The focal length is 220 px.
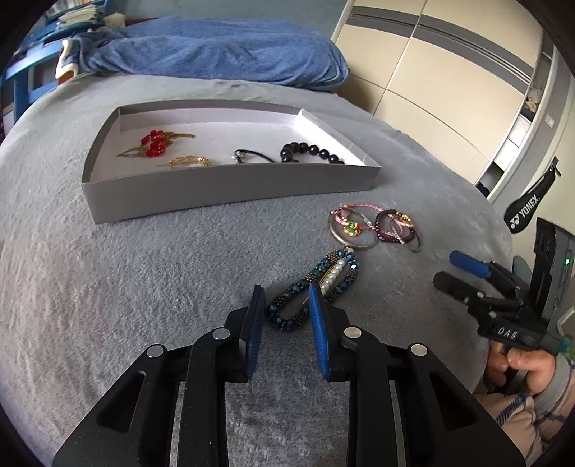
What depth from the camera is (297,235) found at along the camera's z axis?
168 mm

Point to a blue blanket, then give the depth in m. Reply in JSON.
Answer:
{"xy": [216, 54], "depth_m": 0.648}

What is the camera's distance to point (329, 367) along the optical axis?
0.060m

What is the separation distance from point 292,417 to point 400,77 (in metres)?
1.762

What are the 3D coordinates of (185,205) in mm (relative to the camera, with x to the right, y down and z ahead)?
(-73, -23, 148)

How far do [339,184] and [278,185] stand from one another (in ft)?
0.243

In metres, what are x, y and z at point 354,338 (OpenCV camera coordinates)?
(0.023, 0.035, 0.070)

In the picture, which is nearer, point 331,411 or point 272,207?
point 331,411

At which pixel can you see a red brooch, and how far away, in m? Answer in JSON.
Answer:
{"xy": [153, 144], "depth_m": 0.190}

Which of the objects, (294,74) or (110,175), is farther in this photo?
(294,74)

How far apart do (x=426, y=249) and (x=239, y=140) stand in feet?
0.848

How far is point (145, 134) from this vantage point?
0.700 feet

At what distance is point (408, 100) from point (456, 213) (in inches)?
49.76

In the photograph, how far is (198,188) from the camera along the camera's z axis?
0.465ft

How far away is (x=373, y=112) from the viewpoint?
1.395 m

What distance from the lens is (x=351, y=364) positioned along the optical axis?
6.0 cm

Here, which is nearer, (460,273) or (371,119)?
(460,273)

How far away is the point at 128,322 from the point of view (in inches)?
3.41

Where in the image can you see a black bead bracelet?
[312,150]

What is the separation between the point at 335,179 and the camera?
0.212 meters

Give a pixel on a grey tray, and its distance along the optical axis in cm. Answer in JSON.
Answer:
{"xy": [230, 187], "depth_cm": 15.7}
